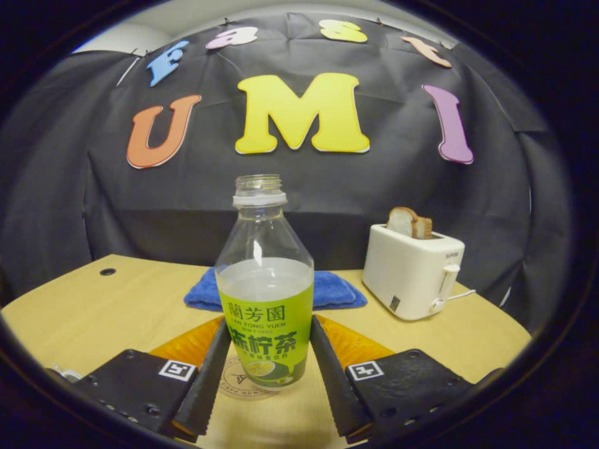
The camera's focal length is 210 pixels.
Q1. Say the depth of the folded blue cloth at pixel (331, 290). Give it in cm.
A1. around 39.2 cm

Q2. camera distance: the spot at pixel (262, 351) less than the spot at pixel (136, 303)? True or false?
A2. true

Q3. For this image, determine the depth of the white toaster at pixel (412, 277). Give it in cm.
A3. around 28.9 cm

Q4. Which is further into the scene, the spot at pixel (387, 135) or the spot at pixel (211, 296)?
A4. the spot at pixel (387, 135)

